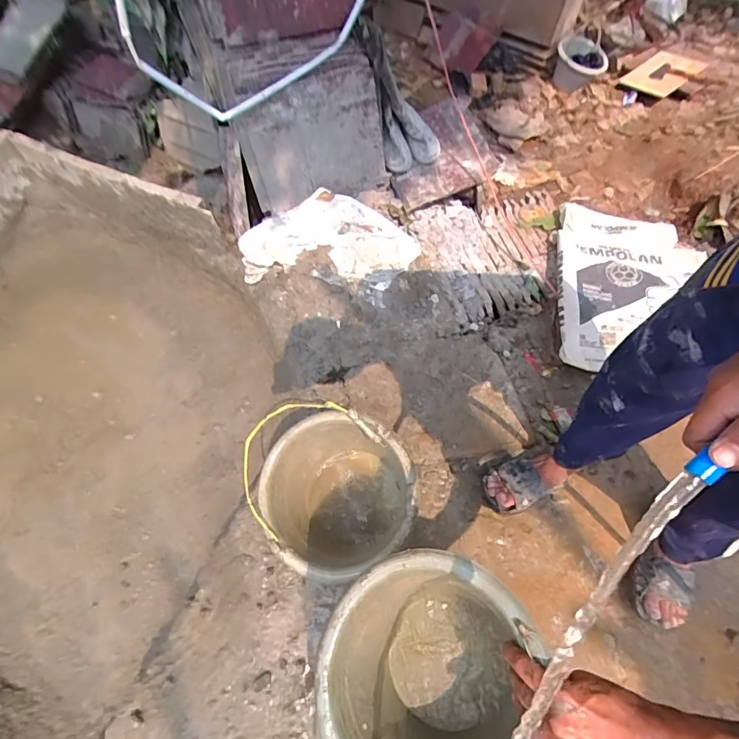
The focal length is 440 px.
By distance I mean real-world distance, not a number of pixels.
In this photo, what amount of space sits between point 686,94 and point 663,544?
2.220 m

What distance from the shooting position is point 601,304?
117.9 cm

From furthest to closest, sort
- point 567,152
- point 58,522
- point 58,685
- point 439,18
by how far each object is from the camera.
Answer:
point 439,18 > point 567,152 > point 58,522 > point 58,685

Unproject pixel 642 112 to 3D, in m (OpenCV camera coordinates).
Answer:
(1.298, -1.222, 2.086)

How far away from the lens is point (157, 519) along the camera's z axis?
117.6 centimetres

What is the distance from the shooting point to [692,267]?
4.233 feet

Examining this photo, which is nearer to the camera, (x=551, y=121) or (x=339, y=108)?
(x=339, y=108)

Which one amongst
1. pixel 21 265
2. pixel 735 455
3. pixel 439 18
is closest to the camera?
pixel 735 455

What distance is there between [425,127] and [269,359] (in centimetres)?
90.3

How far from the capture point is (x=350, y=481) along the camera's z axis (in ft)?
3.062

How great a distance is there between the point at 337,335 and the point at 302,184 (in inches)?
19.47

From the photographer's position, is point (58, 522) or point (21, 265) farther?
point (21, 265)

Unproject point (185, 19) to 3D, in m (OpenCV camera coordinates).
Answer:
(-0.580, -1.101, 1.382)

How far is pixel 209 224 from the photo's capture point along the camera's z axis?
1272mm

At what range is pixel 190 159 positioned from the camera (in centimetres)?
173.4

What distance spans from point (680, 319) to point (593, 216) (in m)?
1.045

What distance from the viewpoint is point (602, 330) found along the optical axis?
1.133 metres

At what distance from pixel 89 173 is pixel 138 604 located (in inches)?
49.75

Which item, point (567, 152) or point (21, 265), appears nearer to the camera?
point (21, 265)

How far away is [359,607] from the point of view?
20.21 inches

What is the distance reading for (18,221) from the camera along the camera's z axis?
59.61 inches

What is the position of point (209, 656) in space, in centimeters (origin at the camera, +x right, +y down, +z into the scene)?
(-30.9, 55.6, 85.1)

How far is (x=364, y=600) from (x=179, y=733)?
589mm
